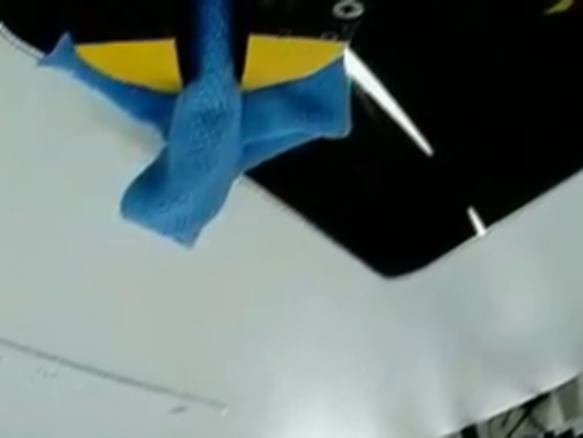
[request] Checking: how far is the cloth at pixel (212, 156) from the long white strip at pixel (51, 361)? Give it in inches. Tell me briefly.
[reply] They're about 9.0 inches apart.
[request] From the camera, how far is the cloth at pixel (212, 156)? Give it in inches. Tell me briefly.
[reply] 4.7 inches.
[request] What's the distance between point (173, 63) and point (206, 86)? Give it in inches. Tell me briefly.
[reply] Roughly 0.6 inches in a straight line.
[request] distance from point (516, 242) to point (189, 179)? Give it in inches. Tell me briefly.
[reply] 8.1 inches or so.
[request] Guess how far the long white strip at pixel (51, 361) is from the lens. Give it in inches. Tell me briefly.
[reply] Its depth is about 10.1 inches.
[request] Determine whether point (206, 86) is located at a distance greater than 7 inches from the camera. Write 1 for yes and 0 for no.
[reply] 0
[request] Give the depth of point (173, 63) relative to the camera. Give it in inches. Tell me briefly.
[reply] 3.5 inches, roughly.
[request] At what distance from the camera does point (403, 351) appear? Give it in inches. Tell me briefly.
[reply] 13.1 inches from the camera.
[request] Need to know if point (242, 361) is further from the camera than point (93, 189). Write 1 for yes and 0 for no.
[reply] 1
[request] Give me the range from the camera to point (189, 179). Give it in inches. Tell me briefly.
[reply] Somewhere near 4.8 inches.
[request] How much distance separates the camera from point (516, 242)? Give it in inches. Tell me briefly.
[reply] Estimated at 9.6 inches.
